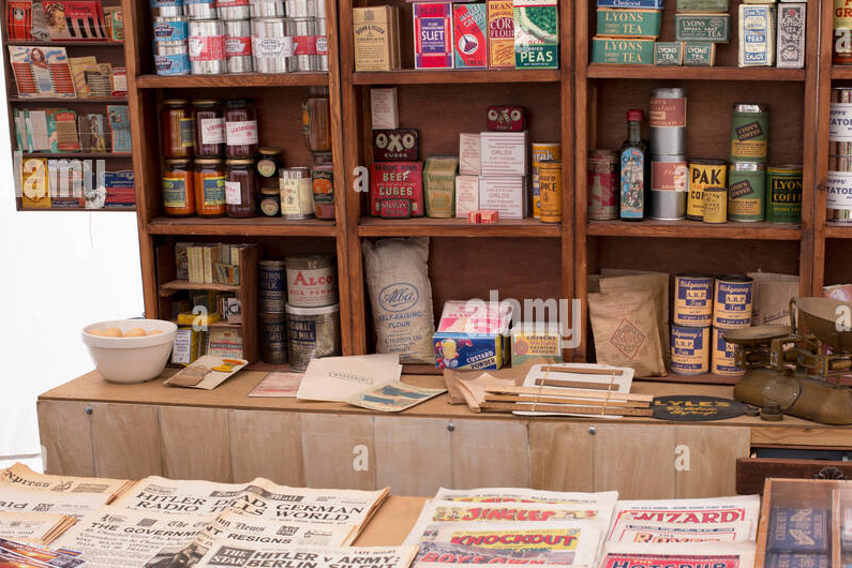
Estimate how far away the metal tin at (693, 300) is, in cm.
382.0
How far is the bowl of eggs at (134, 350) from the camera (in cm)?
392.0
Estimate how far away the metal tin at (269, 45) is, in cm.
386.3
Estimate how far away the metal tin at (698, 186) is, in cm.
375.4
